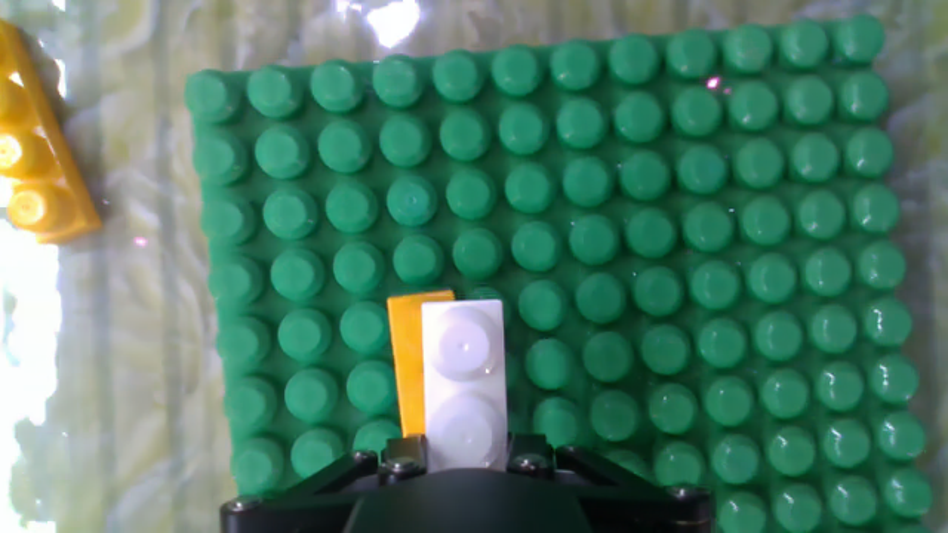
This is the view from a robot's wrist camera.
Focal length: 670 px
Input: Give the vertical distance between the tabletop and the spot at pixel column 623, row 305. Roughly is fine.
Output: 6 cm
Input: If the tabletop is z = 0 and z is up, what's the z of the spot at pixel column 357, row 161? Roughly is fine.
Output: 6 cm
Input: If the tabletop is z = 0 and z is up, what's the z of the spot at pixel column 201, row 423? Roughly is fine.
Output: 0 cm
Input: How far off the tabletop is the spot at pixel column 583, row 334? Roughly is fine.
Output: 6 cm
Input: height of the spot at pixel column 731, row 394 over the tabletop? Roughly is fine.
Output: 6 cm
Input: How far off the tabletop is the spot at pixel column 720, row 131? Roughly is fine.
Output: 5 cm
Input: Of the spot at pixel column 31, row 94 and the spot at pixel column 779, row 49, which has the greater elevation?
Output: the spot at pixel column 779, row 49
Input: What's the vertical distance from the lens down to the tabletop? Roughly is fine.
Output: 41 cm
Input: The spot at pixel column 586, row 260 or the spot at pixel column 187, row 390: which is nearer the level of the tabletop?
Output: the spot at pixel column 187, row 390
